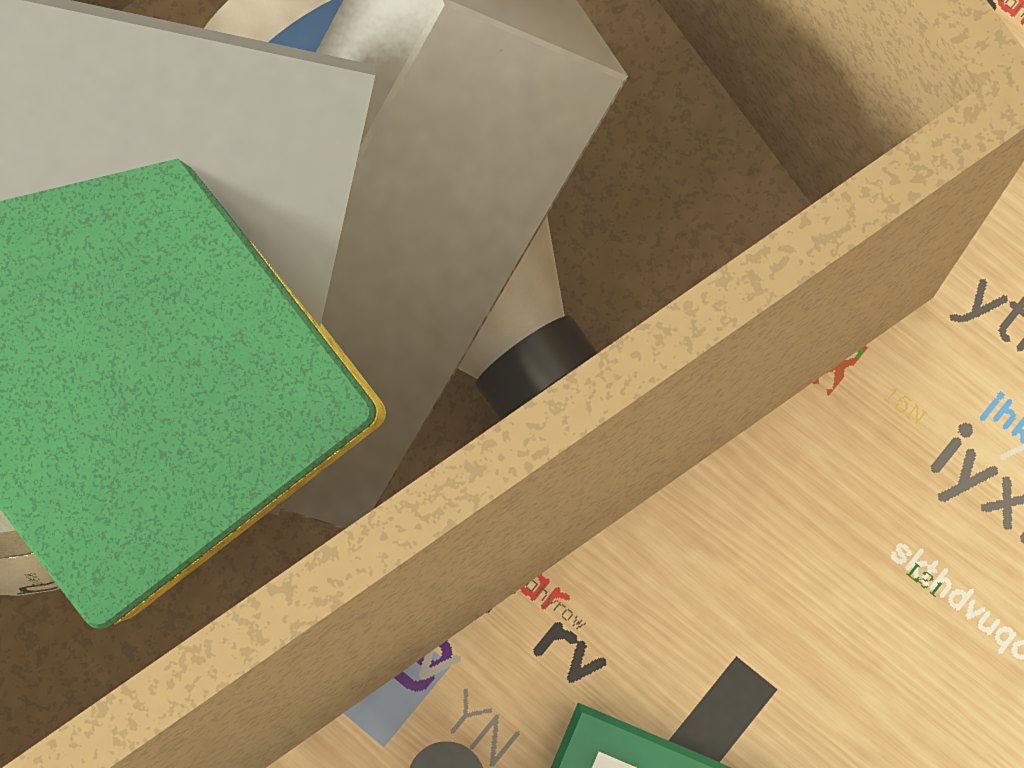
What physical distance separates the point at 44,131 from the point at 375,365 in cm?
10.6

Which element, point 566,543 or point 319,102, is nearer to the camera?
point 319,102

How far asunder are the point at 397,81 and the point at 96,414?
0.319 ft

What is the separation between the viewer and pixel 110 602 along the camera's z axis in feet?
1.629

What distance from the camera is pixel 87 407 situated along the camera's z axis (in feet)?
1.632

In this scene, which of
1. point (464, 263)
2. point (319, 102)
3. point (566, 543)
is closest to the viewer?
point (319, 102)

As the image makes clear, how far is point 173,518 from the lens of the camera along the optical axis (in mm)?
497

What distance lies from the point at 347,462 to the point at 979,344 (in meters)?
0.179

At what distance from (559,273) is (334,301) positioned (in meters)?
0.115

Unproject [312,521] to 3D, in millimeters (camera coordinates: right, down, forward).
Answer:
(-51, 35, 646)

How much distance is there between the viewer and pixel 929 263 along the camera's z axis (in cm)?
58.7

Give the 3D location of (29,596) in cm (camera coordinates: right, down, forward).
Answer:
(-12.3, 5.4, 64.3)

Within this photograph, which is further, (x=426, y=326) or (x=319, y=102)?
(x=426, y=326)

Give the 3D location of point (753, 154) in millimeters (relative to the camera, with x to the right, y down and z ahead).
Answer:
(64, -61, 663)

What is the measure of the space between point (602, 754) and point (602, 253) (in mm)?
131

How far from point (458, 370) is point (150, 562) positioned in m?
0.171

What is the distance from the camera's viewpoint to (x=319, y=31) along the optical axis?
2.032ft

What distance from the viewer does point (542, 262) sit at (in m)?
0.621

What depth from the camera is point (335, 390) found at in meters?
0.496

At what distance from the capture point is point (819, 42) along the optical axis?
568mm

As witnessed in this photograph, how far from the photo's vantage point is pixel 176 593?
643 millimetres

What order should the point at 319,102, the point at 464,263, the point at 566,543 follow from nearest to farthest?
the point at 319,102, the point at 464,263, the point at 566,543

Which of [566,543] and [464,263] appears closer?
[464,263]
